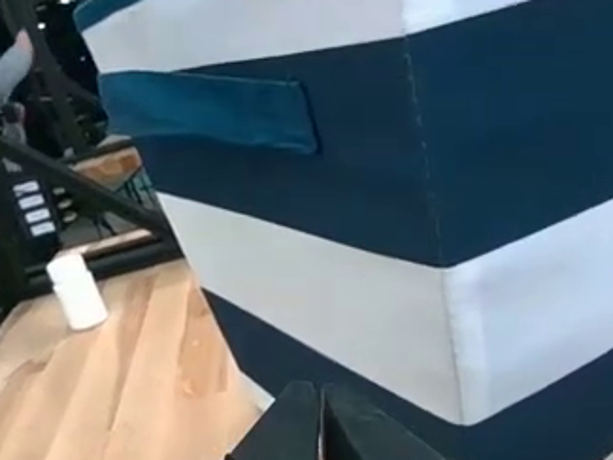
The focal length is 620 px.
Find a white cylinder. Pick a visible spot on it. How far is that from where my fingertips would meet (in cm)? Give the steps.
Where the fingertips would meet: pixel (332, 418), depth ~ 10.9 cm
White cylinder: pixel (76, 289), depth ~ 62.1 cm
Forward = object depth - fingertip depth = 62.1 - 10.9 = 51.2 cm
Right of the fingertips ~ -20.8 cm
Down from the fingertips ~ -4.3 cm
Distance = sqrt(forward**2 + right**2 + down**2) = sqrt(51.2**2 + (-20.8)**2 + (-4.3)**2) = 55.4 cm
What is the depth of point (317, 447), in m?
0.081
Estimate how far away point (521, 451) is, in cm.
23.4
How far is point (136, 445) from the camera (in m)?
0.421
